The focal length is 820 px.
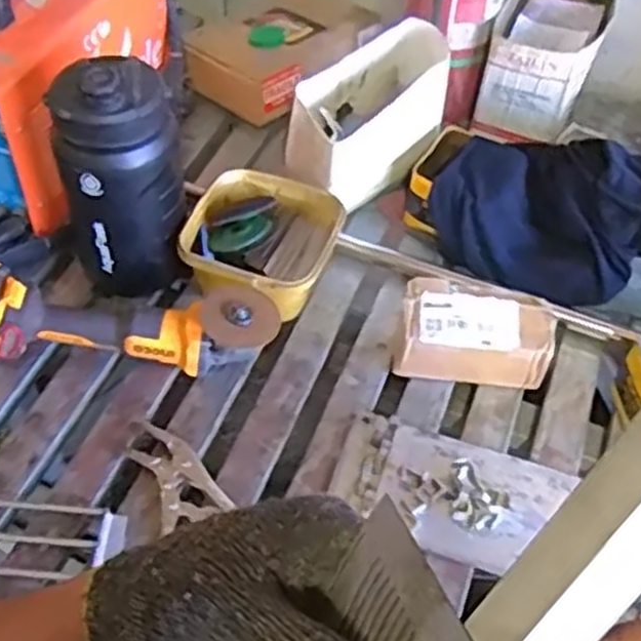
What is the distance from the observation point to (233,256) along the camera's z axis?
0.974 metres

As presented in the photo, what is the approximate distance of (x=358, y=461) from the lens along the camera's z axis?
87.4 cm

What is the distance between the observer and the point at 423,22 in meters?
1.102

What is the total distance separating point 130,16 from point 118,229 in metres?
0.341

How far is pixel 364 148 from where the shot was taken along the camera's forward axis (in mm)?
1025

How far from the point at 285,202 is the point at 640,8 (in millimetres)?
638

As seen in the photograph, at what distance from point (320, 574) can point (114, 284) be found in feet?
2.539

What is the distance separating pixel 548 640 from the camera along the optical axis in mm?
208

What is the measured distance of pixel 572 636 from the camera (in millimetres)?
210

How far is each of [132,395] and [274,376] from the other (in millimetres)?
164

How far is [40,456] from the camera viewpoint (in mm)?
863

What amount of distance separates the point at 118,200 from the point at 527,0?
0.700 m

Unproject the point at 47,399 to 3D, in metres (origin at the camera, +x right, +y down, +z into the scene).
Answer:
(-0.314, 0.091, 0.919)

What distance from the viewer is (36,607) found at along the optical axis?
1.124ft

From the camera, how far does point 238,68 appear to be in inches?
46.76

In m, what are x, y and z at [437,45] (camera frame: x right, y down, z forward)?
(0.154, -0.370, 1.138)

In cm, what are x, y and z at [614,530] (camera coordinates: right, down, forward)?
(7.0, 5.1, 19.9)
